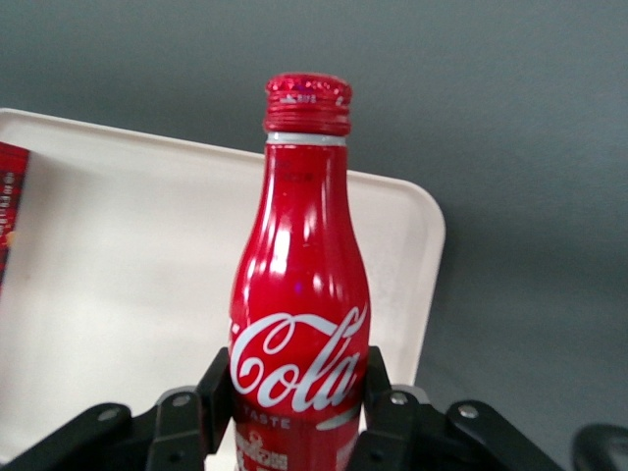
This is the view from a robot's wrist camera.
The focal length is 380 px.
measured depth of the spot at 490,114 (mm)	268
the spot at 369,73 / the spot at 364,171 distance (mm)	75
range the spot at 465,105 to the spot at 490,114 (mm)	18
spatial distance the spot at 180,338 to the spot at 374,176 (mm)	190
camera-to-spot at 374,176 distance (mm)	271
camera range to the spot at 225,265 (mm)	287
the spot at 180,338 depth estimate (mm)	287
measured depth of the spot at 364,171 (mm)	277
